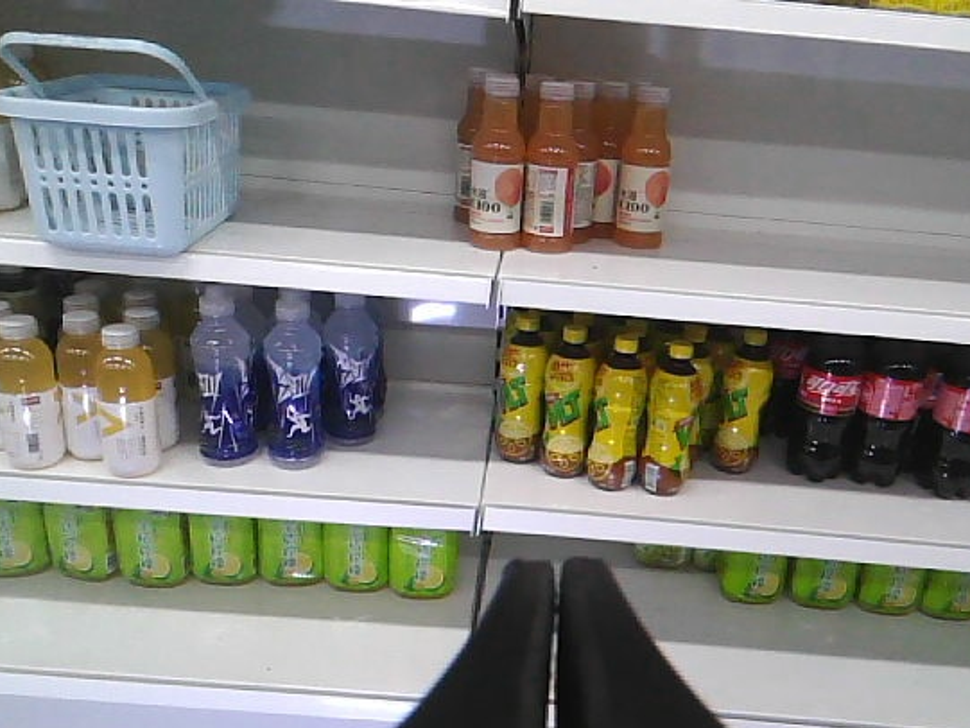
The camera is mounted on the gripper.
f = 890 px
Q1. I'm about to grab the yellow label located at (673,393). How wide is it? Answer in centimeters. A rough figure will do. Format: JSON
A1. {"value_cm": 6}

Q2. Tell me the distance from the viewpoint to the handle located at (47,40). Answer in centimeters. A rough figure will do. Format: JSON
A2. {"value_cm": 85}

Q3. How far back from the lens is the yellow label located at (673,393)? Answer in centimeters. A rough figure will do. Format: JSON
A3. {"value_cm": 110}

